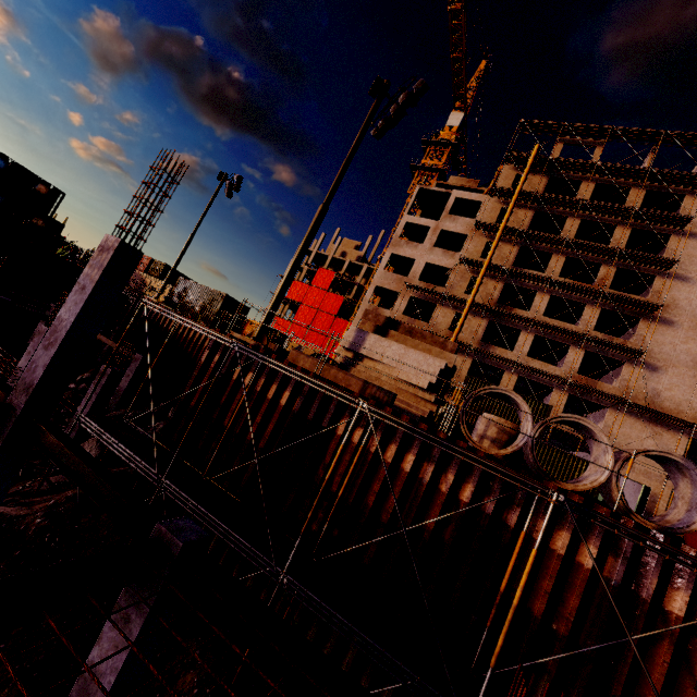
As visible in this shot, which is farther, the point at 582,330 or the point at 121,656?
the point at 582,330

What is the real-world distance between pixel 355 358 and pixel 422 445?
5620 millimetres

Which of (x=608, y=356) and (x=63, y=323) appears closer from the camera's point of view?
(x=63, y=323)

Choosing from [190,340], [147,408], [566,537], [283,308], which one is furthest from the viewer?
[283,308]

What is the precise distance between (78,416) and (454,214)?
40.8 m

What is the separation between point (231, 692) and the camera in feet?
11.9

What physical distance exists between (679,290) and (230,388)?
3565 cm

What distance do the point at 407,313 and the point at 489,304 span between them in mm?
12307

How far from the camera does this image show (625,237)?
101 ft

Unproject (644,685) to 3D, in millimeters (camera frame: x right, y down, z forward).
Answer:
(5422, 6181, 6391)

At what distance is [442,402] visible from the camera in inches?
601

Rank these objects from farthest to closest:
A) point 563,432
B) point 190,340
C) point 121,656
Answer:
1. point 563,432
2. point 190,340
3. point 121,656

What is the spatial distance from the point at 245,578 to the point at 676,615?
30.8 ft

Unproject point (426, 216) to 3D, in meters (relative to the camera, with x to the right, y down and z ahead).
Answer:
(9.80, -16.65, 43.84)

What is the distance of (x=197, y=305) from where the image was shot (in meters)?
25.2

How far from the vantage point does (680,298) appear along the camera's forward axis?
28125mm

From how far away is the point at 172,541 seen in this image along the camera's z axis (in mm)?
5242

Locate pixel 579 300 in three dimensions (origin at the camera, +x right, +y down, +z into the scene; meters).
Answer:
(20.25, -4.24, 30.50)

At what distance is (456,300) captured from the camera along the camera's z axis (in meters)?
33.1

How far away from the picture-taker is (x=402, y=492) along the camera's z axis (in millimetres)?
8586

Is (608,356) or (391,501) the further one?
(608,356)

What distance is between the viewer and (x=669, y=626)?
6.46m

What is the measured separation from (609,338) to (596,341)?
5.35 feet
